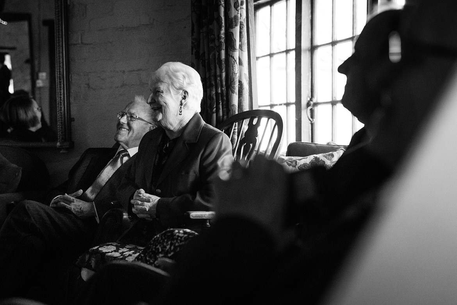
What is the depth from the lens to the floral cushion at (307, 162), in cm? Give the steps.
Edge pixels: (277, 161), (343, 152)
Actual size across the line of sight ≈ 32.3 cm
Size in pixels = √((343 − 277)² + (161 − 152)²) = 67 px
Focal length ≈ 430 px
Distance = focal length × actual size ÷ size in pixels = 430 × 32.3 ÷ 67 = 207.3 cm
